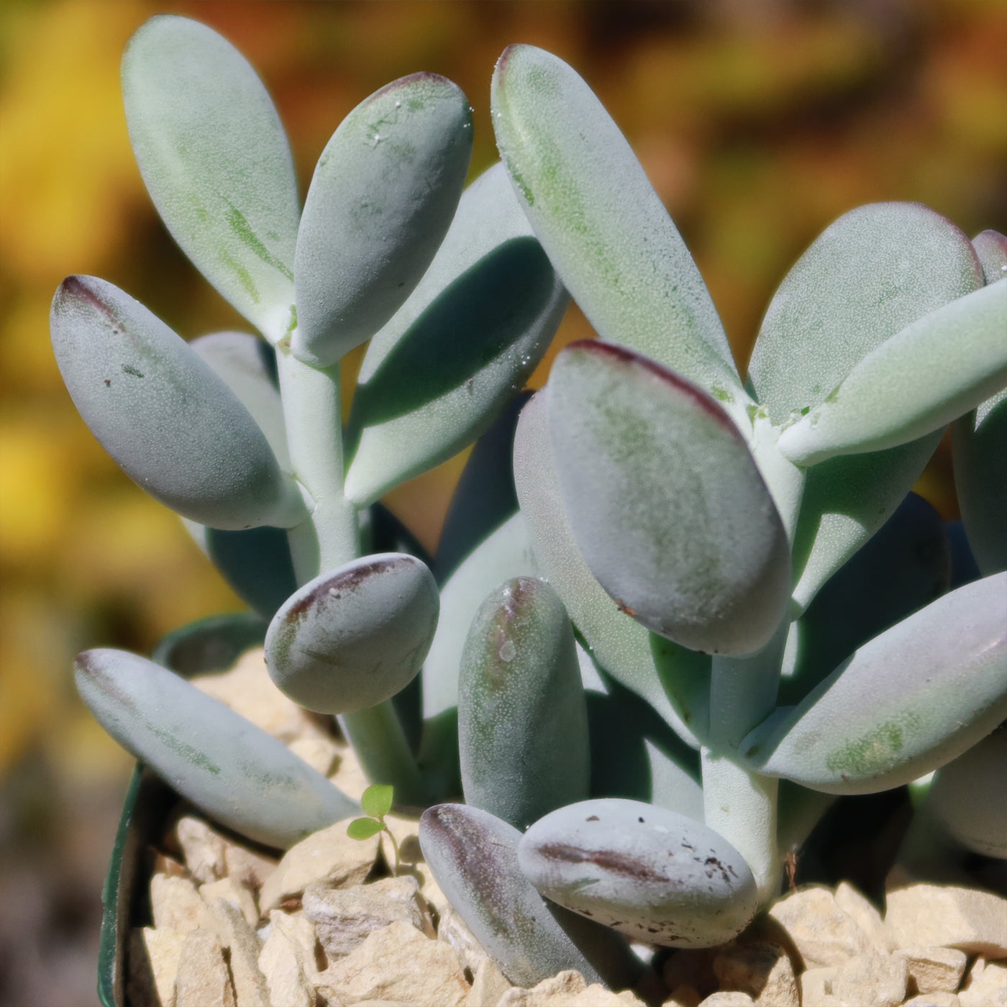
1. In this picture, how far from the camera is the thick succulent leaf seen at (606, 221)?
Maybe 5.4 in.
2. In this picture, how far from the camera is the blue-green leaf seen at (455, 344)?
Maybe 6.3 in.
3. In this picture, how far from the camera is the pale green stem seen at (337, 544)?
Maybe 6.2 in.
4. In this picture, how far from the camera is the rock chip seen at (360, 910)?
Maybe 5.9 in.
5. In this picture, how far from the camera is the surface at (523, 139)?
Maybe 5.3 in.
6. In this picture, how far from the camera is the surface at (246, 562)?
Maybe 6.8 in.
